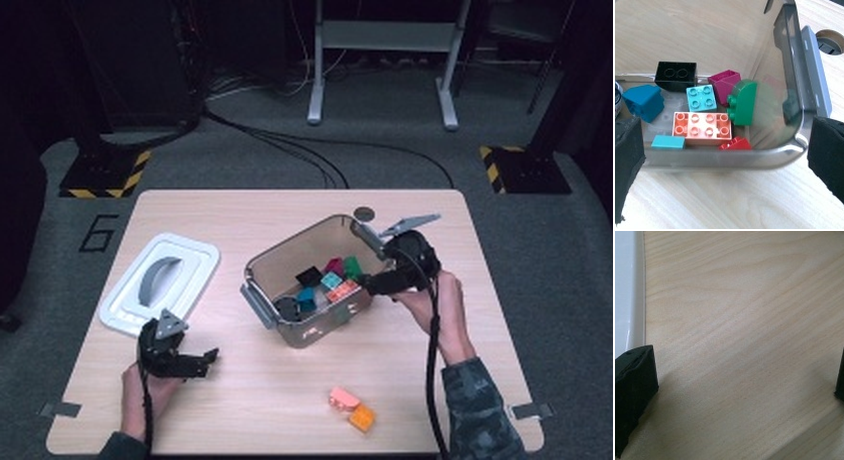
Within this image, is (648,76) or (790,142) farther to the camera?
(648,76)

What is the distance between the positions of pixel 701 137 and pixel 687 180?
5.1 cm

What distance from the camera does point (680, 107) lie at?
10.65 inches

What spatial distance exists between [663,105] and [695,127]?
60 mm

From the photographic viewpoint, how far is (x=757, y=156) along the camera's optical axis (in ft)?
0.409

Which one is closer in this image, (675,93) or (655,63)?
(675,93)

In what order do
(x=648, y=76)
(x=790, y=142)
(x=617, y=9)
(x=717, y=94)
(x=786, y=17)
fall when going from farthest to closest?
(x=617, y=9)
(x=648, y=76)
(x=717, y=94)
(x=786, y=17)
(x=790, y=142)

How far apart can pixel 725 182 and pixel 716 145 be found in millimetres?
41

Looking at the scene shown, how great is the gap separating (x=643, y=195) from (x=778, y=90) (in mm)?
175

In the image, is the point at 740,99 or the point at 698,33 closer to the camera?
the point at 740,99

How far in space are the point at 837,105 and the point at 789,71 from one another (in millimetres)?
168

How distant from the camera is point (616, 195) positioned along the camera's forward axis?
0.226 ft

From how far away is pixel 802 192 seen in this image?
0.246 meters

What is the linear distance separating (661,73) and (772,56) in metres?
0.139

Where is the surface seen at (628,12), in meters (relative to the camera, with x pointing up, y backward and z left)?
(0.164, -0.334, 0.162)

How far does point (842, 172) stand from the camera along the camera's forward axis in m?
0.082

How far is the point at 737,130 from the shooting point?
0.265 metres

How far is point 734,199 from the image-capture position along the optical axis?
0.236 metres

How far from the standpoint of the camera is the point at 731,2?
0.360m

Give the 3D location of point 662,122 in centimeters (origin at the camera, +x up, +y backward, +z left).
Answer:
(-1.0, -26.0, 8.1)

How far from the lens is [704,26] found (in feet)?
1.094

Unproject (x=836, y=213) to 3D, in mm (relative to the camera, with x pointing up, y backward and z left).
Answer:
(-103, -241, -110)

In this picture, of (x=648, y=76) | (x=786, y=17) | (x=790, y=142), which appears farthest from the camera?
(x=648, y=76)
